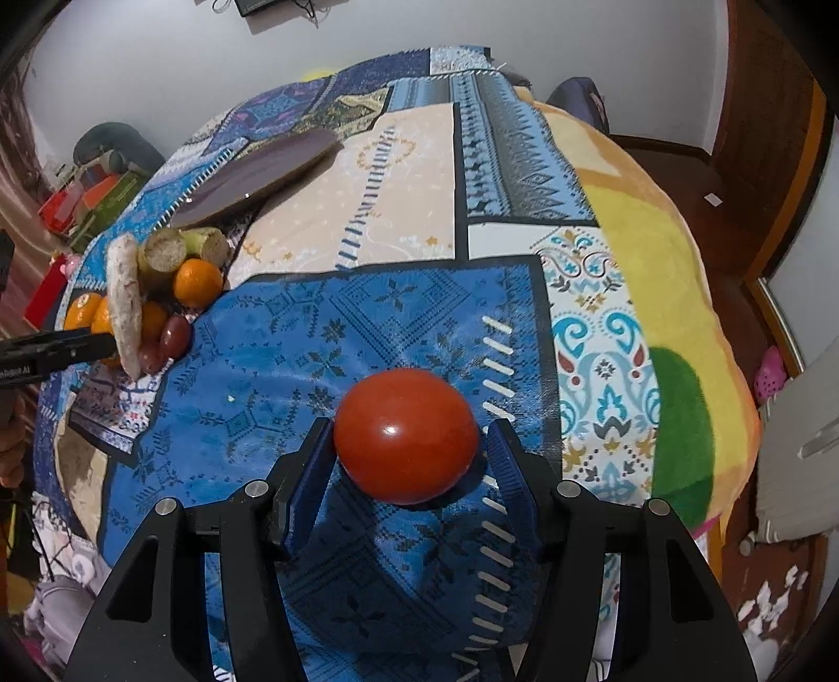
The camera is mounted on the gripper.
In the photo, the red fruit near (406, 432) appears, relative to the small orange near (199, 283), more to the right.
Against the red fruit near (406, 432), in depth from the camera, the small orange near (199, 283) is farther.
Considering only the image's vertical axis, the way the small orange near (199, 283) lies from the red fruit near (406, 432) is up.
